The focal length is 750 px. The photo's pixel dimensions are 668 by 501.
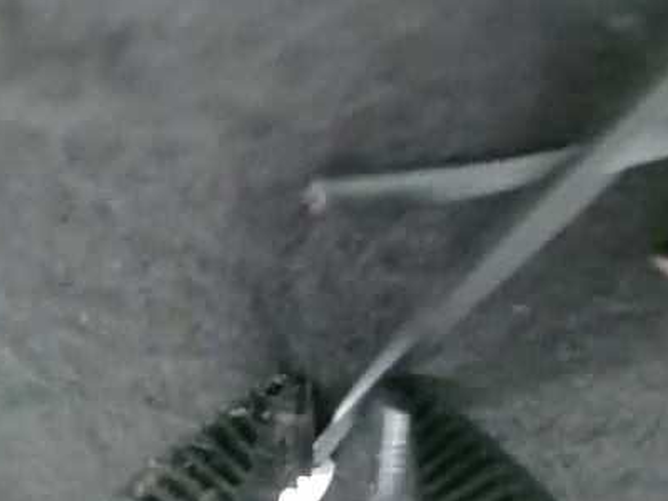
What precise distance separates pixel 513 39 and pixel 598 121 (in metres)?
0.017

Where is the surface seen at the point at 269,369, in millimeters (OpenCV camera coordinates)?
(-10, 19, 123)

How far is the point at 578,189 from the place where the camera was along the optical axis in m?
0.104

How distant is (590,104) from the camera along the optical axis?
9.6 cm

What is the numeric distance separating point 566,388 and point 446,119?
56 mm

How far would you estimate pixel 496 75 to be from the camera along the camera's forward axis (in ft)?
0.309

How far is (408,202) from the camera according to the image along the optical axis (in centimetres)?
10.5

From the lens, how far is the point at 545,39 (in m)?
0.091

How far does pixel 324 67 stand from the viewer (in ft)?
0.306

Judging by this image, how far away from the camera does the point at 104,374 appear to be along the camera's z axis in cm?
12.2

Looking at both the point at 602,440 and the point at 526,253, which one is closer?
the point at 526,253

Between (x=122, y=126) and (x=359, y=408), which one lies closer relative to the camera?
(x=122, y=126)

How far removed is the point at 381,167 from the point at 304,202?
1.2cm

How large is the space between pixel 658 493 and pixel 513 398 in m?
0.045

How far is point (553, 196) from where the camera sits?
0.342 ft

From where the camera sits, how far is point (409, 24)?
9.0 centimetres

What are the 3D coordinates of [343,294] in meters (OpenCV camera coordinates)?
(0.001, 0.007, 0.114)

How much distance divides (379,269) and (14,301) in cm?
5.3

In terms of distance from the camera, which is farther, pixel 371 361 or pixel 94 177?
pixel 371 361

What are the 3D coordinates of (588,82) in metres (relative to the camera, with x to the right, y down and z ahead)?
(0.032, -0.021, 0.095)
